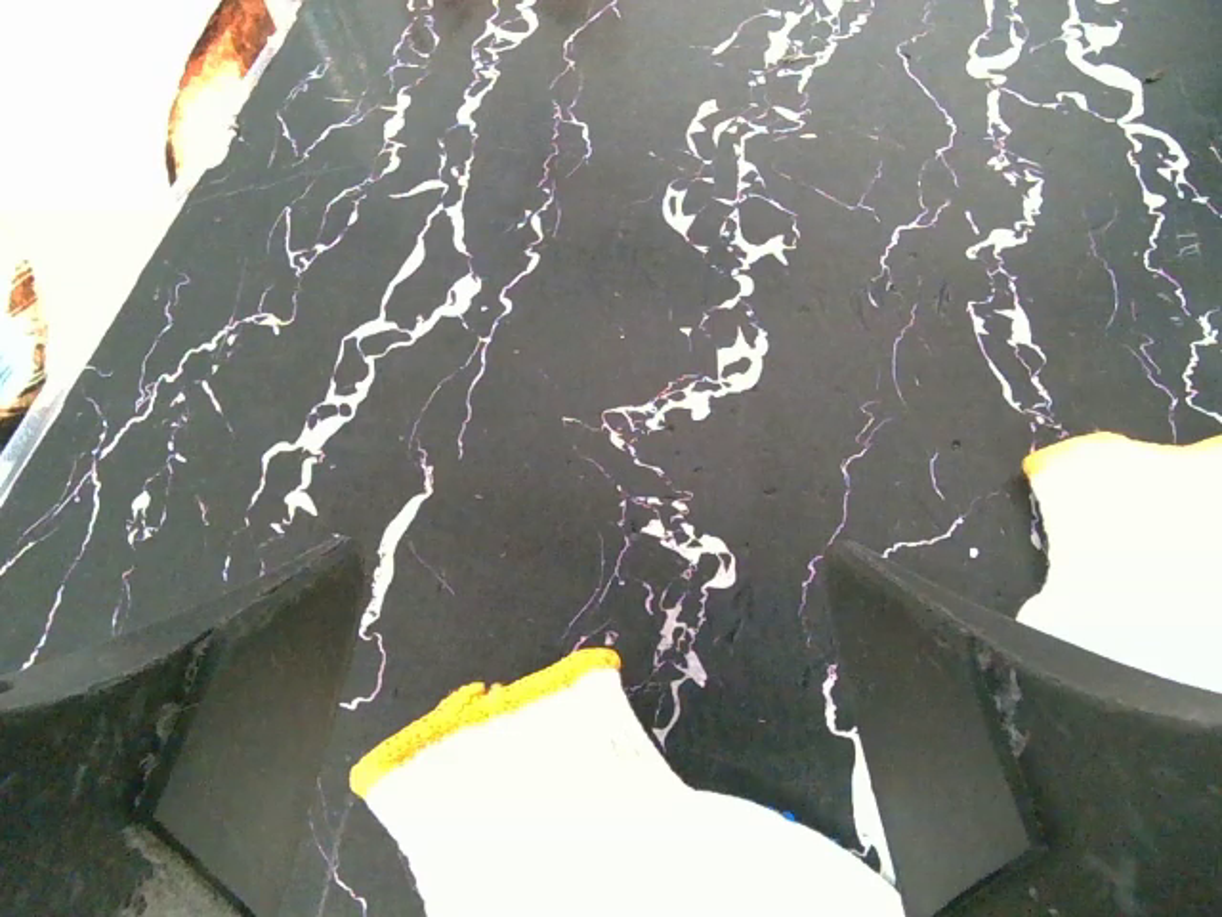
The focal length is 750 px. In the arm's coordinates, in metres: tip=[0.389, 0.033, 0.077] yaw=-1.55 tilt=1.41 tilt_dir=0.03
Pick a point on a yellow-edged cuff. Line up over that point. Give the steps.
Yellow-edged cuff: pixel (478, 702)
Where the gripper would land: (613, 647)
Gap right in the image ≈ -0.034 m
Gap up in the image ≈ -0.015 m
Image right, in the arm's axes = (cos(yaw), sin(yaw)) = (cos(-1.55), sin(-1.55)) = (0.021, -1.000)
Image up, in the arm's axes = (-sin(yaw), cos(yaw)) = (1.000, 0.021)
Move = gap right × image right + gap up × image up = -0.034 × (0.021, -1.000) + (-0.015) × (1.000, 0.021) = (-0.016, 0.034) m
Target = tip + move = (0.389, 0.033) + (-0.016, 0.034) = (0.373, 0.067) m
Distance to move = √((-0.016)² + 0.034²) = 0.038 m
Lined up already (within 0.02 m)? 0.038 ≥ 0.02, so no
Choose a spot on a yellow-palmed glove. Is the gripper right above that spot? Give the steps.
Yellow-palmed glove: pixel (527, 801)
Where the gripper would land: (613, 647)
Gap right in the image ≈ -0.021 m
Gap up in the image ≈ -0.039 m
Image right, in the arm's axes = (cos(yaw), sin(yaw)) = (cos(-1.55), sin(-1.55)) = (0.021, -1.000)
Image up, in the arm's axes = (-sin(yaw), cos(yaw)) = (1.000, 0.021)
Move = gap right × image right + gap up × image up = -0.021 × (0.021, -1.000) + (-0.039) × (1.000, 0.021) = (-0.039, 0.020) m
Target = tip + move = (0.389, 0.033) + (-0.039, 0.020) = (0.350, 0.053) m
Distance to move = √((-0.039)² + 0.020²) = 0.044 m
Lined up (within 0.02 m)? 0.044 ≥ 0.02, so no
